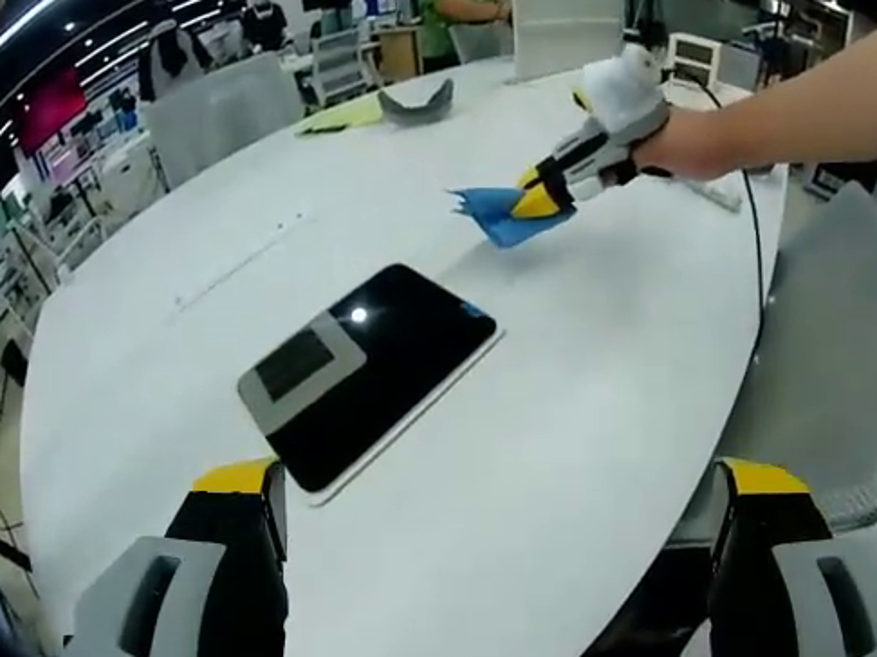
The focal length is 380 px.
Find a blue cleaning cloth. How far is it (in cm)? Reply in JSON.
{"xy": [489, 206], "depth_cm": 36.9}
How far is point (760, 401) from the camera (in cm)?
26.8
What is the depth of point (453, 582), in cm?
20.5
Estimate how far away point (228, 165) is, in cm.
77.3
